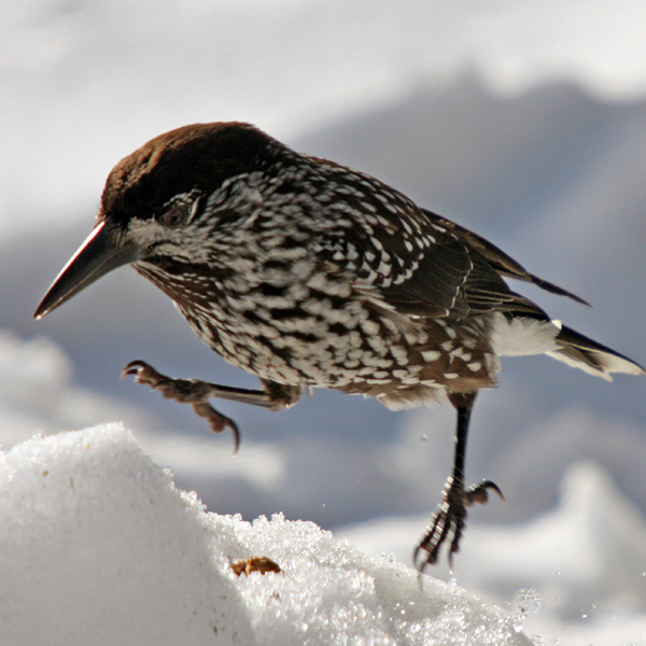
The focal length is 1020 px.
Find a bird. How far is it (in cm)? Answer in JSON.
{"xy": [319, 290], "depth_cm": 44.4}
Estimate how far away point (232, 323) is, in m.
0.452
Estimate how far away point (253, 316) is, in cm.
44.6
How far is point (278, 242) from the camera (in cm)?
44.3
